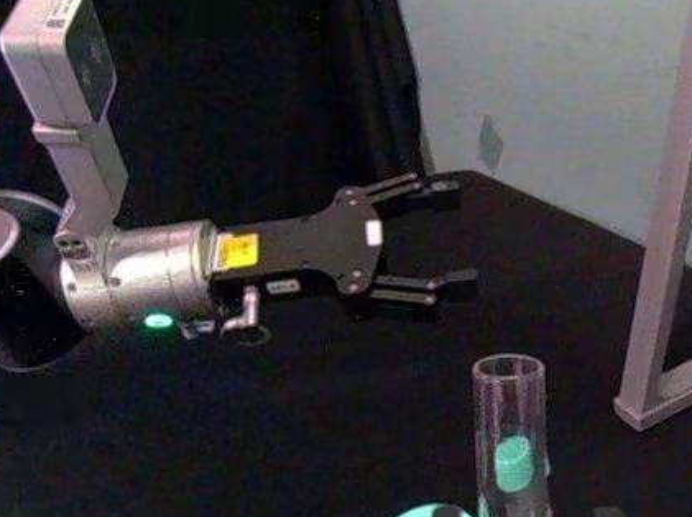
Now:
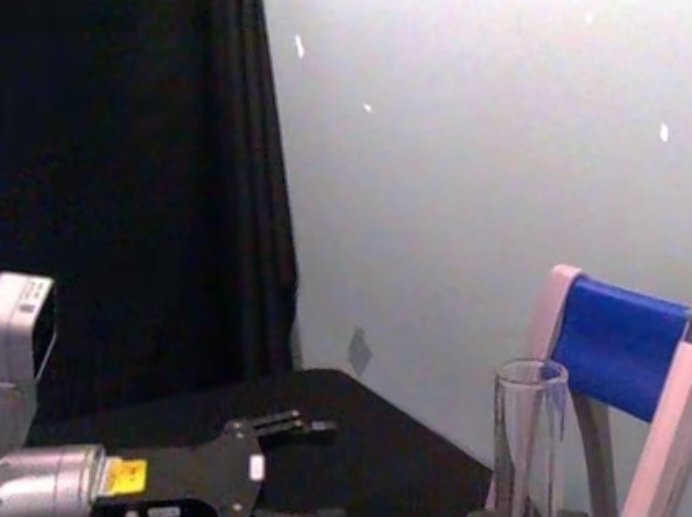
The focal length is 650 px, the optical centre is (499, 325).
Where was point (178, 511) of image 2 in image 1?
[297, 284]
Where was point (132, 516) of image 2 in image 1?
[251, 290]
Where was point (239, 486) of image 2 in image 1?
[357, 253]
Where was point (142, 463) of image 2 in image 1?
[253, 236]
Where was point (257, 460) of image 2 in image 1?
[373, 225]
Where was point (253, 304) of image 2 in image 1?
[375, 111]
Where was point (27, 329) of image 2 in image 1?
[59, 46]
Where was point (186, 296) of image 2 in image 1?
[307, 111]
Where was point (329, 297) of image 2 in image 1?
[451, 89]
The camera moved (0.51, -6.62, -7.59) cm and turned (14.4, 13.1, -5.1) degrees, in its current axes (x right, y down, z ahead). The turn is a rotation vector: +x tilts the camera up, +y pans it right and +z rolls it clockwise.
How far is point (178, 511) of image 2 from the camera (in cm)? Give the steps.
In image 1: (297, 284)
Lens distortion: small
Without the rotation = (297, 284) rotated by (-14.4, -13.1, 5.1) degrees = (111, 426)
Shift in y = 426 - 511 = -85 px
Pixels from centre = 426 - 325 = 101 px
Depth = (focal length * move down - pixels from centre * move ahead) / shift = (650 * (-6.62) - 101 * (-7.59)) / (-85) = (-4303 - (-766.59)) / (-85) = -3536.41 / (-85) = 41.6 cm
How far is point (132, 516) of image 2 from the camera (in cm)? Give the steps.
In image 1: (251, 290)
Lens distortion: small
Without the rotation = (251, 290) rotated by (-14.4, -13.1, 5.1) degrees = (52, 429)
Shift in y = 429 - 516 = -87 px
Pixels from centre = 429 - 325 = 104 px
Depth = (focal length * move down - pixels from centre * move ahead) / shift = (650 * (-6.62) - 104 * (-7.59)) / (-87) = (-4303 - (-789.36)) / (-87) = -3513.64 / (-87) = 40.4 cm
